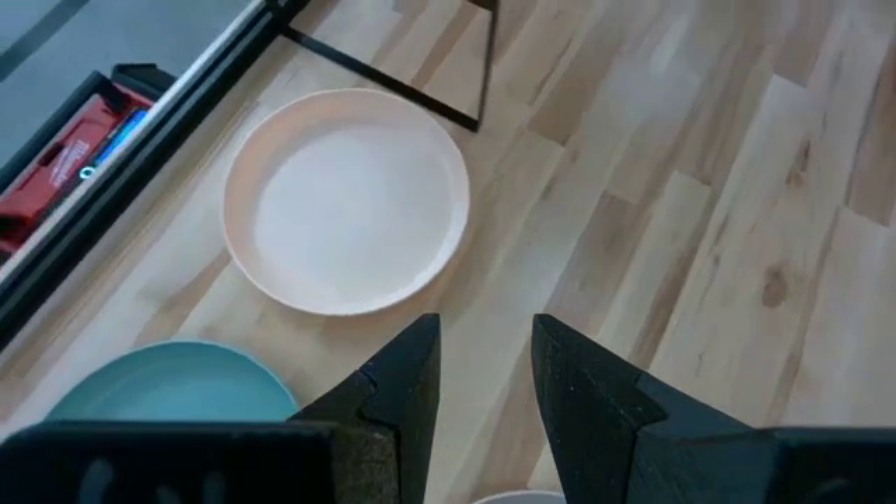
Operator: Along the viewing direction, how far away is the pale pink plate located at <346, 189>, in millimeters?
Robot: Around 364 mm
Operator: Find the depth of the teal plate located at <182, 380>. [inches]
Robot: Around 12.3 in
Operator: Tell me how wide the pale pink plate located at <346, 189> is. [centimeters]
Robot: Around 18.5 cm
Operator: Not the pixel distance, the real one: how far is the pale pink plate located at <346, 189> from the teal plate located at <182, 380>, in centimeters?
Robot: Around 18.1 cm
